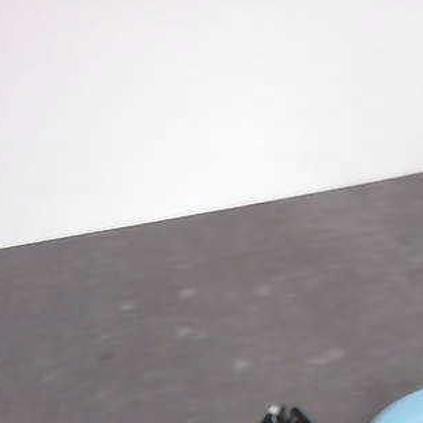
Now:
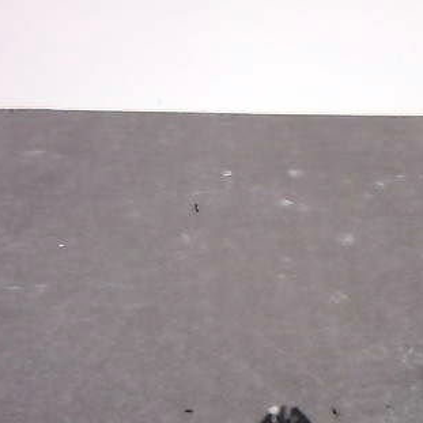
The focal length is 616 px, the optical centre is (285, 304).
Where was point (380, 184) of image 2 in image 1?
[263, 291]
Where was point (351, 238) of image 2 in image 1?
[245, 363]
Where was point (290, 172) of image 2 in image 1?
[183, 292]
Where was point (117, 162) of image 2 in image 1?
[24, 314]
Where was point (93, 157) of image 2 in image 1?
[0, 312]
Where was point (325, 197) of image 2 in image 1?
[218, 318]
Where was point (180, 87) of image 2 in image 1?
[68, 214]
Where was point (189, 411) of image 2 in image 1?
out of view
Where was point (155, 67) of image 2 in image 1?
[41, 201]
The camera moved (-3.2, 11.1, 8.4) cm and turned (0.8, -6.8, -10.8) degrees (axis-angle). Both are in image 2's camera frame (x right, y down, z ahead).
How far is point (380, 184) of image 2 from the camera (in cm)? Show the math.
Same point in image 1: (263, 291)
Lens distortion: small
With the camera's turn undone = (263, 291) rotated by (-0.8, 6.8, 10.8) degrees = (338, 303)
Parallax in y = 303 - 184 = 119 px
Pixels from centre = 303 - 304 = -1 px
Depth = (focal length * move down - pixels from centre * move ahead) / parallax = (616 * 11.1 - (-1) * 8.4) / 119 = (6837.6 - (-8.4)) / 119 = 6846 / 119 = 57.5 cm
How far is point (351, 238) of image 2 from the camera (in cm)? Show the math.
Same point in image 1: (245, 363)
Lens distortion: small
With the camera's turn undone = (245, 363) rotated by (-0.8, 6.8, 10.8) degrees = (307, 370)
Parallax in y = 370 - 238 = 132 px
Pixels from centre = 370 - 304 = 66 px
Depth = (focal length * move down - pixels from centre * move ahead) / parallax = (616 * 11.1 - 66 * 8.4) / 132 = (6837.6 - 554.4) / 132 = 6283.2 / 132 = 47.6 cm
